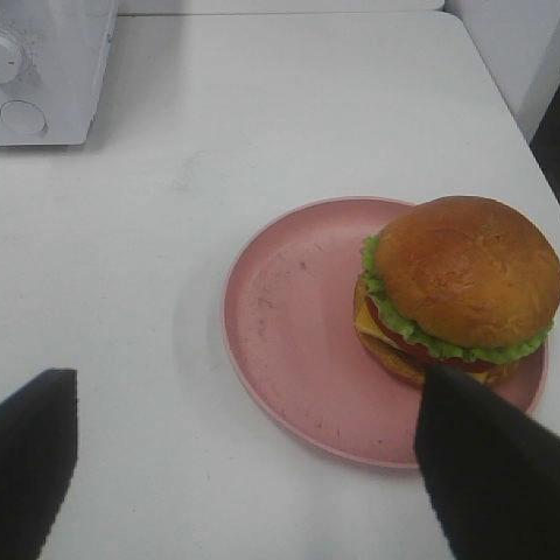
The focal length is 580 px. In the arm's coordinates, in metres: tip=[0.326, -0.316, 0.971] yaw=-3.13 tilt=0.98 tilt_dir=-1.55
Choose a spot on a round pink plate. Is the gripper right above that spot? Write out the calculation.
Round pink plate: pixel (296, 338)
Going straight down, the gripper lands: below the image
Offset right in the image ≈ 0.039 m
Offset up in the image ≈ 0.137 m
Image right, in the arm's axes = (cos(yaw), sin(yaw)) = (cos(-3.13), sin(-3.13)) = (-1.000, -0.012)
Image up, in the arm's axes = (-sin(yaw), cos(yaw)) = (0.012, -1.000)
Move = offset right · image right + offset up · image up = 0.039 · (-1.000, -0.012) + 0.137 · (0.012, -1.000) = (-0.037, -0.137) m
Target = tip + move = (0.326, -0.316) + (-0.037, -0.137) = (0.289, -0.453) m
Length of the move = √((-0.037)² + (-0.137)²) = 0.142 m
Lined up (within 0.02 m)? 0.142 ≥ 0.02, so no
